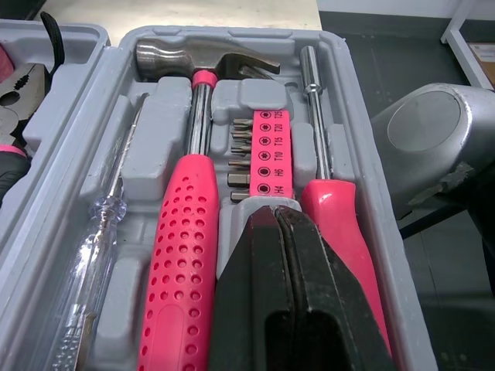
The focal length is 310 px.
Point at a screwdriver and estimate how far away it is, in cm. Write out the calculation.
Location: (327, 199)
Endpoints: (303, 209), (354, 197)
Size in pixels = sqrt((354 - 303)^2 + (209 - 197)^2) = 52 px
Physical size: about 1.9 cm
Depth = focal length * physical size / size in pixels = 310 * 1.9 / 52 = 11.3 cm
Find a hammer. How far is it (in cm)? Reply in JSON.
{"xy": [181, 281], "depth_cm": 9.3}
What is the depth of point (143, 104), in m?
0.14
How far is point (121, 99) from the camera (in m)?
0.13
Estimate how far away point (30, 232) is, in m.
0.09
